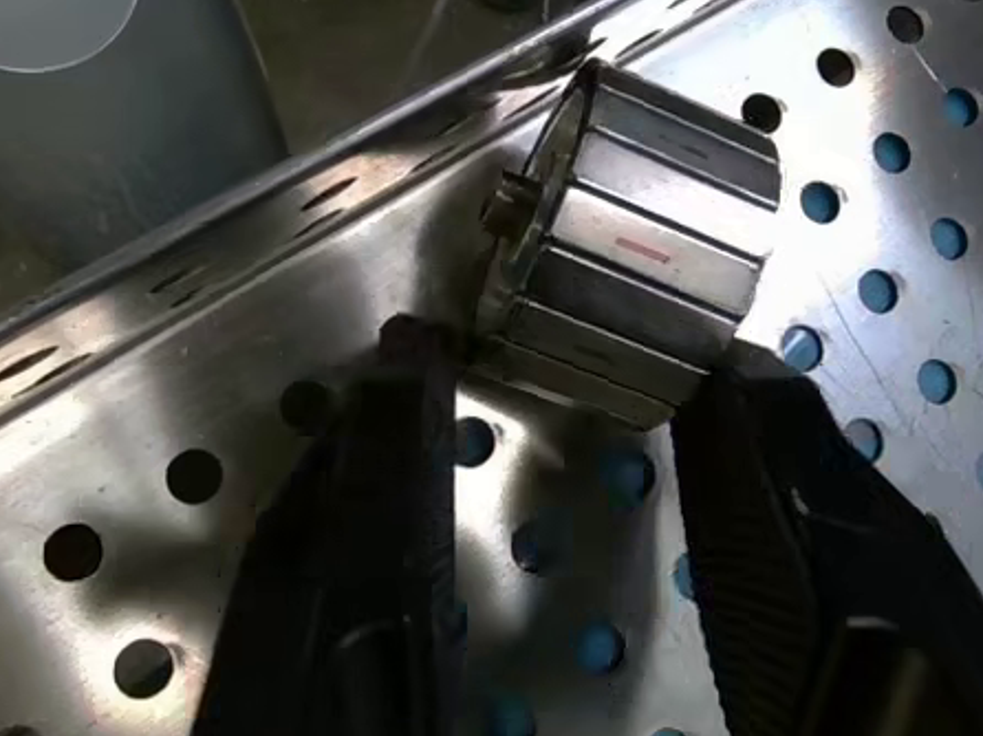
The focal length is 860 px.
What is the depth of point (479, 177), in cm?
11.3
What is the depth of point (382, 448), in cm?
7.3
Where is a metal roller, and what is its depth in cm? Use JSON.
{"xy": [635, 217], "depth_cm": 8.4}
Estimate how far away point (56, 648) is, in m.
0.10
